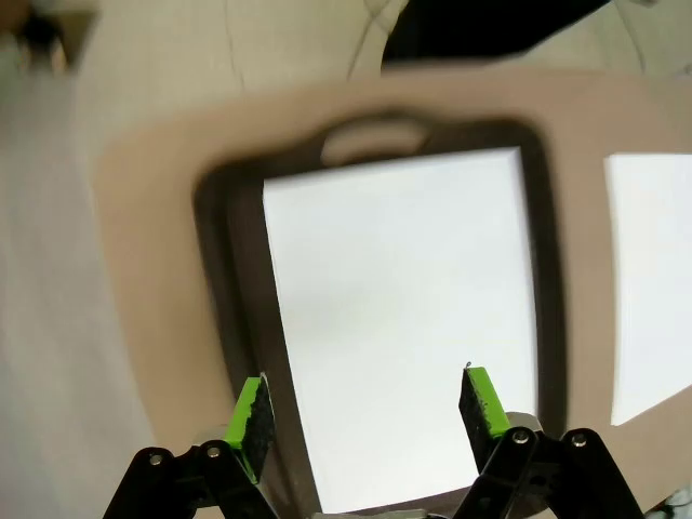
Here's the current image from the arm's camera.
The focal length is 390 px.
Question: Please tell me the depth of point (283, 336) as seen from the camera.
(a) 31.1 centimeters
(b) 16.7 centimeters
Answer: a

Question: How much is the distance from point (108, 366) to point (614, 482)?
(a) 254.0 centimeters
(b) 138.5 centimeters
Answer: b

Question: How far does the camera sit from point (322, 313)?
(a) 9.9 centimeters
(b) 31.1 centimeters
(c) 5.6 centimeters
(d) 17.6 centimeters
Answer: b

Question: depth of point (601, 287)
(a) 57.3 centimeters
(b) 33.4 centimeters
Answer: b

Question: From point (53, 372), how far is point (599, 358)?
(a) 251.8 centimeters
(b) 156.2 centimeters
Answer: b

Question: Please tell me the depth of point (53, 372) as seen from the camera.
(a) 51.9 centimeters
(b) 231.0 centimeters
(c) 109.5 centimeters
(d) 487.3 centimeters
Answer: c

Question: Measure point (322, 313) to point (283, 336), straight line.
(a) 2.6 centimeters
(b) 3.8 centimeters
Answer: b

